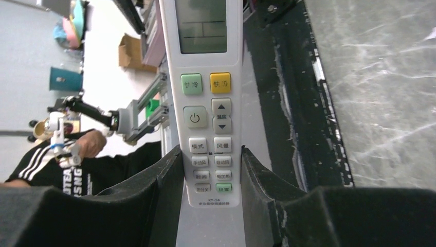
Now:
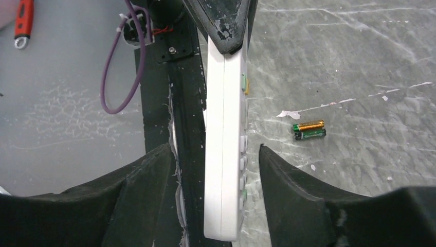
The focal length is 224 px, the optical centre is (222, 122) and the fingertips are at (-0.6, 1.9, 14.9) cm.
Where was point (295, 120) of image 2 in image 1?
out of view
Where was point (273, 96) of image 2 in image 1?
[415, 11]
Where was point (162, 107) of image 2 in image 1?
[271, 72]
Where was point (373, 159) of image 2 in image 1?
out of view
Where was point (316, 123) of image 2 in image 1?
out of view
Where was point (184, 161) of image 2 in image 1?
[299, 123]
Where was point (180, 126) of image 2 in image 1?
[292, 86]
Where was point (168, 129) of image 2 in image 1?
[279, 93]
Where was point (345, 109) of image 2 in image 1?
out of view
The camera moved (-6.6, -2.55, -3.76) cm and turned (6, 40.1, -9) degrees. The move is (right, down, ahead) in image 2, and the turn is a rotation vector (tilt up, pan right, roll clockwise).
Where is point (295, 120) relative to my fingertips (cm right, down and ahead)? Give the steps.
In image 1: out of view, so can't triangulate
Depth by eye ~ 33.4 cm
Right of the camera = (x - centre x) * depth / focal length = (295 - 222) * 33.4 / 224 = 10.9 cm
Down from the camera = (y - centre y) * depth / focal length = (120 - 122) * 33.4 / 224 = -0.3 cm
From the fingertips = (right, down, depth) - fingertips = (10.9, -0.3, 33.4) - (-0.6, 1.9, 14.9) = (11.5, -2.2, 18.5) cm
Is that point where the fingertips would close? no
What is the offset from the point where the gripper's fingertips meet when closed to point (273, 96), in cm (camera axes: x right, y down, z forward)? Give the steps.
In image 1: (415, 11)
Lens distortion: small
Corrected for the turn = (415, 11) rotated by (-6, -40.1, 9) degrees = (231, 75)
Parallax in x = 231 - 273 = -42 px
Pixels from centre = 231 - 222 = 9 px
Depth = (focal length * move right - pixels from centre * move ahead) / parallax = (224 * (-6.6) - 9 * (-3.76)) / (-42) = (-1478.4 - (-33.84)) / (-42) = -1444.56 / (-42) = 34.4 cm
Right of the camera = (x - centre x) * depth / focal length = (273 - 222) * 34.4 / 224 = 7.8 cm
Down from the camera = (y - centre y) * depth / focal length = (96 - 122) * 34.4 / 224 = -4.0 cm
From the fingertips = (right, down, depth) - fingertips = (7.8, -4.0, 34.4) - (-0.6, 1.9, 14.9) = (8.4, -5.9, 19.5) cm
Is that point where the fingertips would close? no
